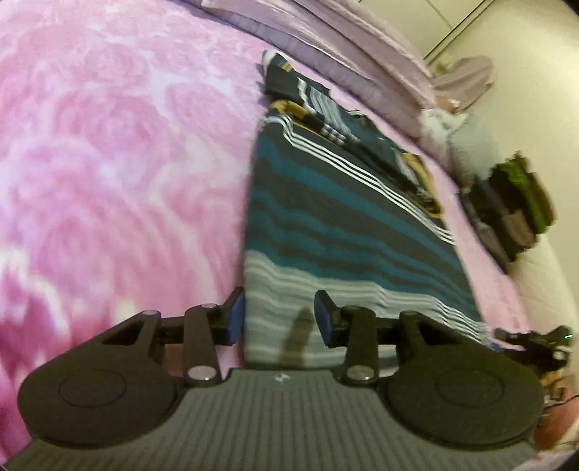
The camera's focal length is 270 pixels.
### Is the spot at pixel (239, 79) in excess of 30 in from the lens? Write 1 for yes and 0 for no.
0

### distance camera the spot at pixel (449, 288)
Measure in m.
It's roughly 0.330 m from the lens.

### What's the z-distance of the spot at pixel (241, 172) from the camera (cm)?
Maybe 22.1 cm.

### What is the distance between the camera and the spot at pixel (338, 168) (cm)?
Roughly 31.3 cm from the viewpoint.

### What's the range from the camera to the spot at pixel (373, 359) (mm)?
The depth is 65 mm.

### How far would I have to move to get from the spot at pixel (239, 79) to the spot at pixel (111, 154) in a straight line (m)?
Around 0.265 m, point to point.

